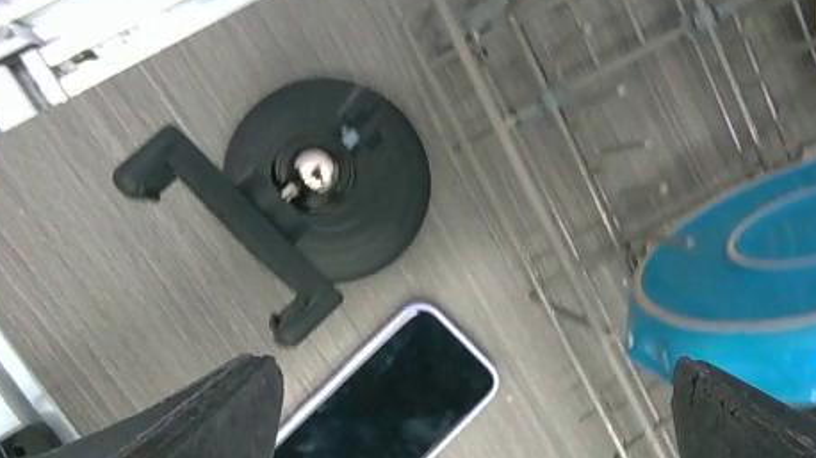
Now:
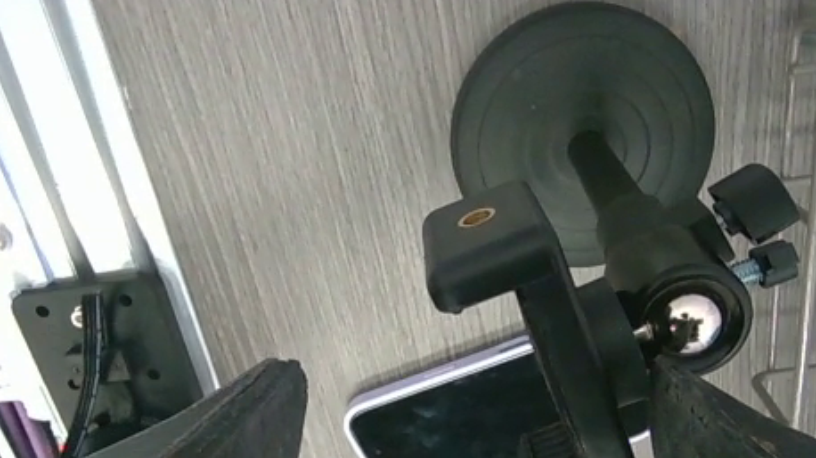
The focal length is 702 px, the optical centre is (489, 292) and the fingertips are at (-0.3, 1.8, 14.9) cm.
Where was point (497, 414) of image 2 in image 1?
[367, 424]
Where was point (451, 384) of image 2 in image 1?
[316, 413]
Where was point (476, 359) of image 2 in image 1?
[327, 383]
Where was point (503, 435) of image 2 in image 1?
[381, 441]
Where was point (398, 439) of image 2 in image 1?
out of view
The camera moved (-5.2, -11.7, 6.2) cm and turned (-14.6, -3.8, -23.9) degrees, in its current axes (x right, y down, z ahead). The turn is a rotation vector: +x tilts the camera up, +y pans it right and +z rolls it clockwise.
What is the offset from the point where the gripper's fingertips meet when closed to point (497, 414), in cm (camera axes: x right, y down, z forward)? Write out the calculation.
Match in image 1: (367, 424)
Lens distortion: small
With the camera's turn undone = (367, 424) rotated by (14.6, 3.8, 23.9) degrees = (408, 198)
Shift in y = 198 - 414 = -216 px
Pixels from centre = 198 - 292 = -94 px
Depth = (focal length · move down - pixels from centre · move ahead) / shift = (702 · (-11.7) - (-94) · 6.2) / (-216) = (-8213.4 - (-582.8)) / (-216) = -7630.6 / (-216) = 35.3 cm
Right of the camera = (x - centre x) · depth / focal length = (497 - 489) · 35.3 / 702 = 0.4 cm
Down from the camera = (y - centre y) · depth / focal length = (414 - 292) · 35.3 / 702 = 6.1 cm
From the fingertips = (right, down, depth) - fingertips = (0.4, 6.1, 35.3) - (-0.3, 1.8, 14.9) = (0.7, 4.3, 20.4) cm
Is that point where the fingertips would close? no
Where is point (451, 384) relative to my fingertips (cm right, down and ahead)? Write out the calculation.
Match in image 1: (316, 413)
Lens distortion: small
With the camera's turn undone = (316, 413) rotated by (14.6, 3.8, 23.9) degrees = (367, 168)
Shift in y = 168 - 384 = -216 px
Pixels from centre = 168 - 292 = -124 px
Depth = (focal length · move down - pixels from centre · move ahead) / shift = (702 · (-11.7) - (-124) · 6.2) / (-216) = (-8213.4 - (-768.8)) / (-216) = -7444.6 / (-216) = 34.5 cm
Right of the camera = (x - centre x) · depth / focal length = (451 - 489) · 34.5 / 702 = -1.9 cm
Down from the camera = (y - centre y) · depth / focal length = (384 - 292) · 34.5 / 702 = 4.5 cm
From the fingertips = (right, down, depth) - fingertips = (-1.9, 4.5, 34.5) - (-0.3, 1.8, 14.9) = (-1.6, 2.7, 19.6) cm
Is that point where the fingertips would close? no
